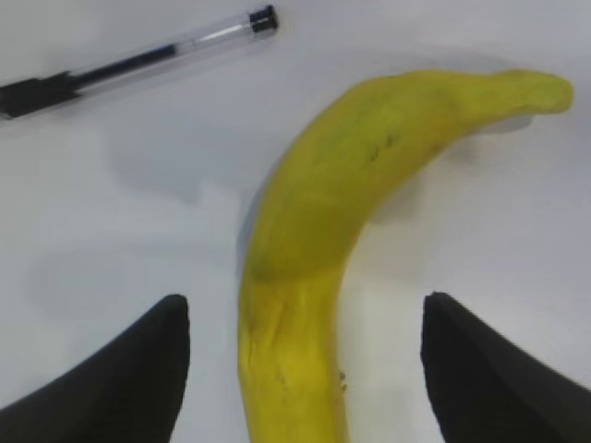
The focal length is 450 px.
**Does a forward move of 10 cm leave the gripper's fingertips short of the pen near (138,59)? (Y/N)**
N

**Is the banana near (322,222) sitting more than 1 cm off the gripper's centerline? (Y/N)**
Y

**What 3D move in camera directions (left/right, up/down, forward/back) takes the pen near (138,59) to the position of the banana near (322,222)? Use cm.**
Right: 6.8 cm; down: 6.1 cm; back: 3.8 cm

